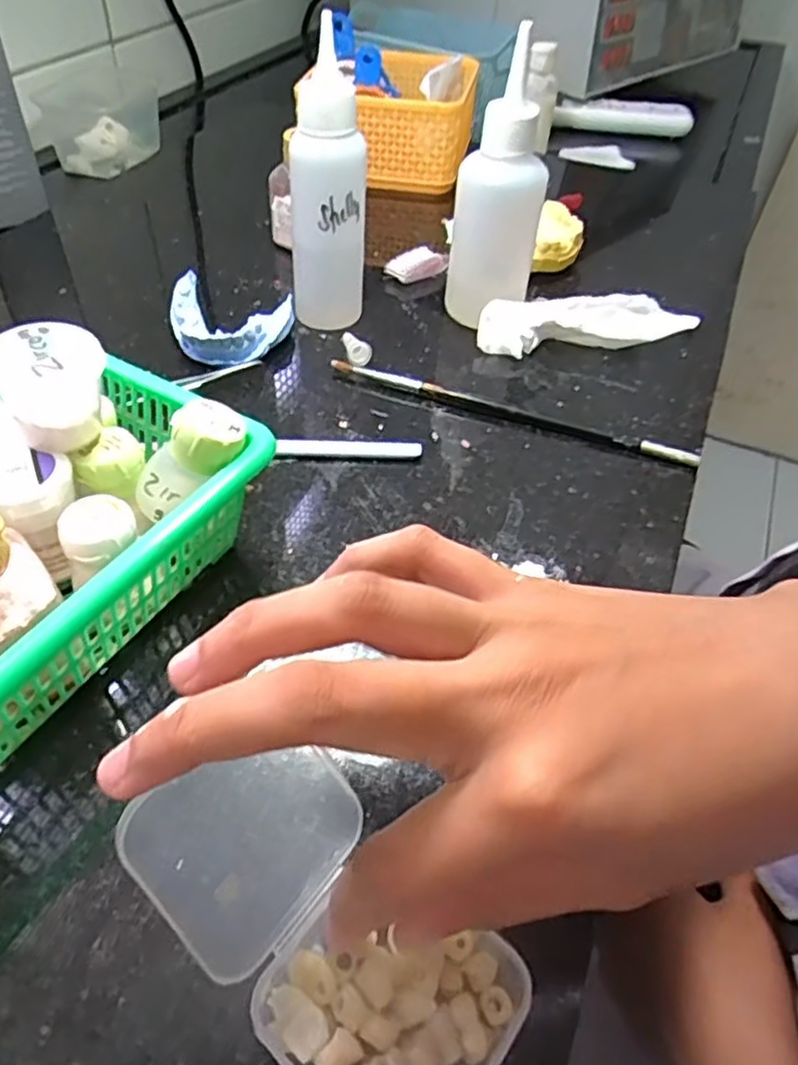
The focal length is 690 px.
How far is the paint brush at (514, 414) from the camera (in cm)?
35.0
